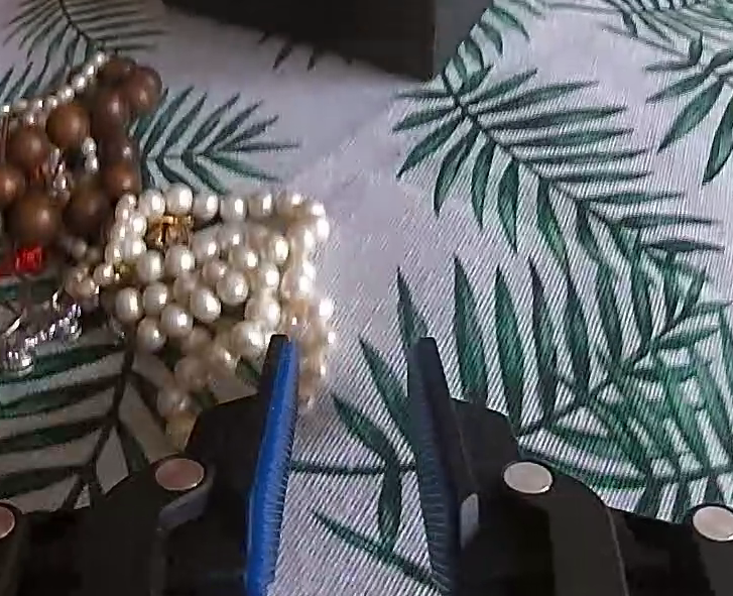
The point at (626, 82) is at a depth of 195 millimeters.
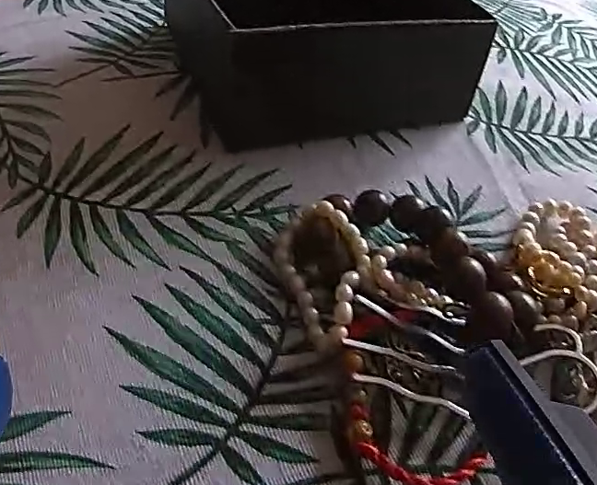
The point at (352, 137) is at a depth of 247 millimeters.
